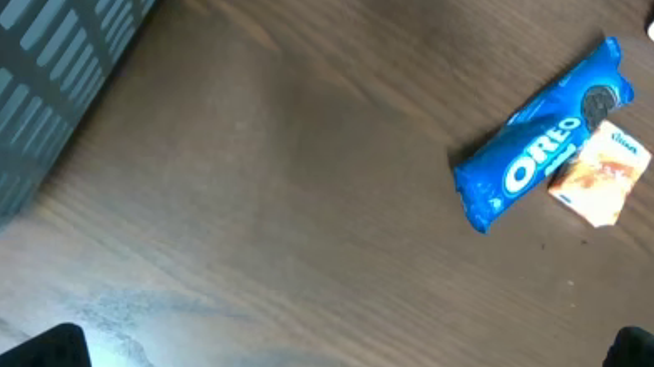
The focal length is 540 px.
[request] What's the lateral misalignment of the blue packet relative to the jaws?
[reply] From here, 0.154 m right.
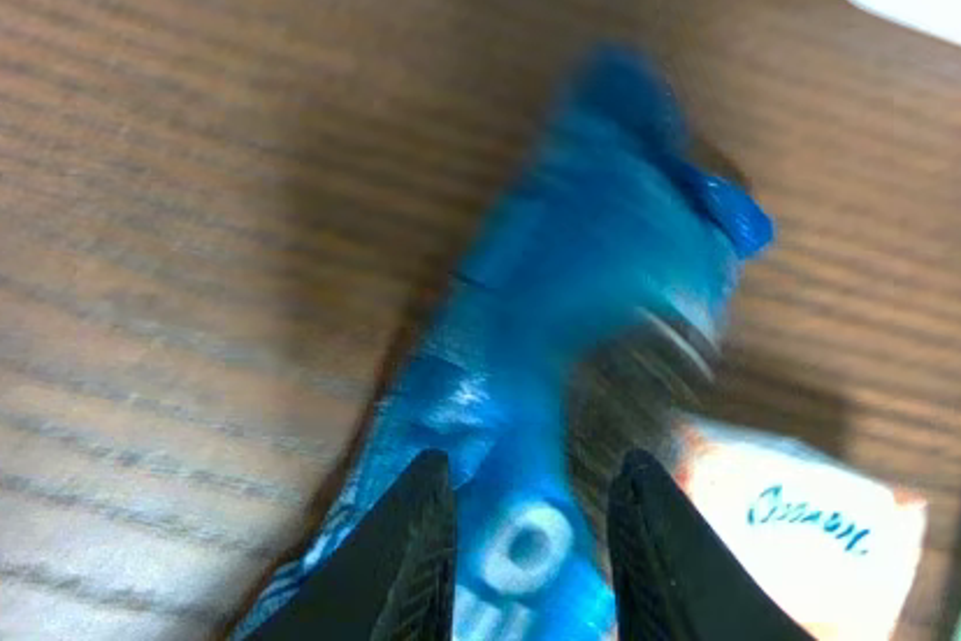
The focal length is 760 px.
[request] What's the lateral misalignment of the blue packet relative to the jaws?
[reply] From here, 0.017 m right.
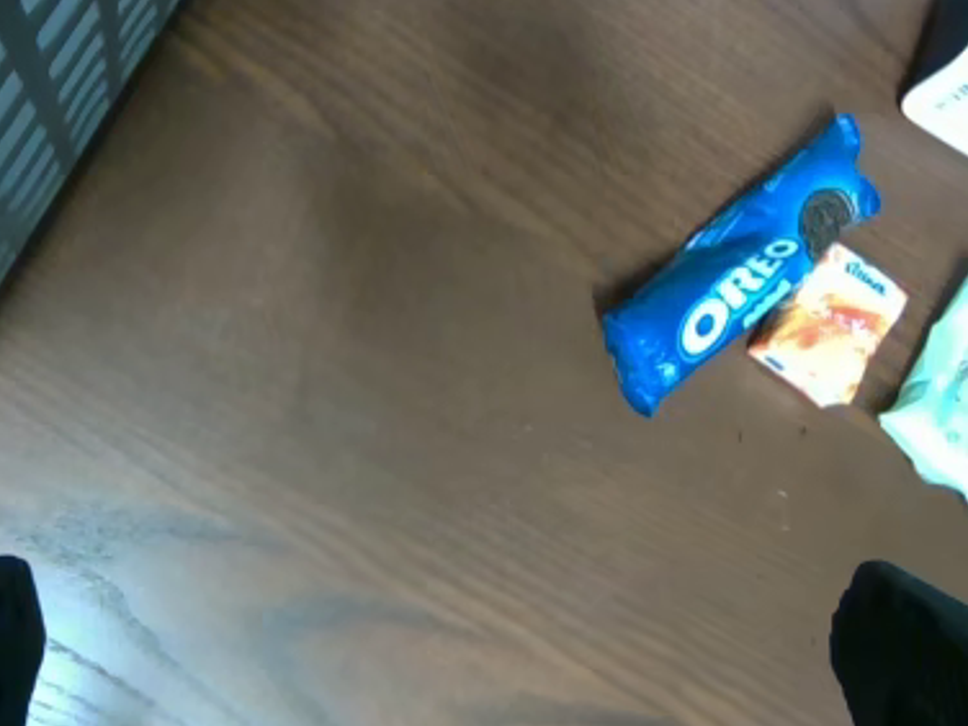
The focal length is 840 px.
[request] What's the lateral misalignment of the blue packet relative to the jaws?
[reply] From here, 0.154 m right.
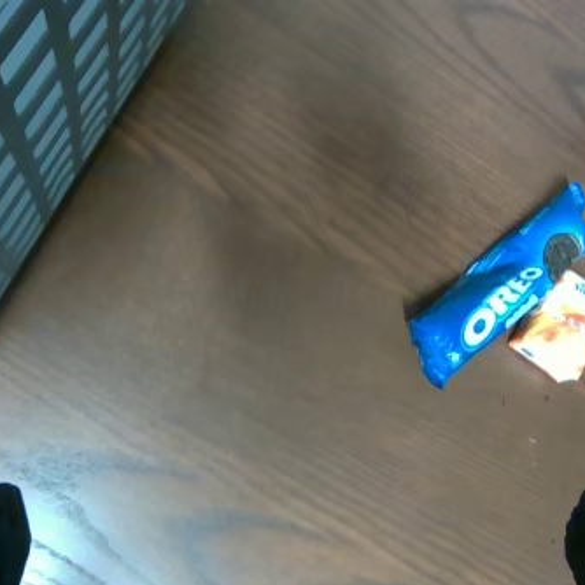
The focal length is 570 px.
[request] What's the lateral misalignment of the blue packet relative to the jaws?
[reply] From here, 0.154 m right.
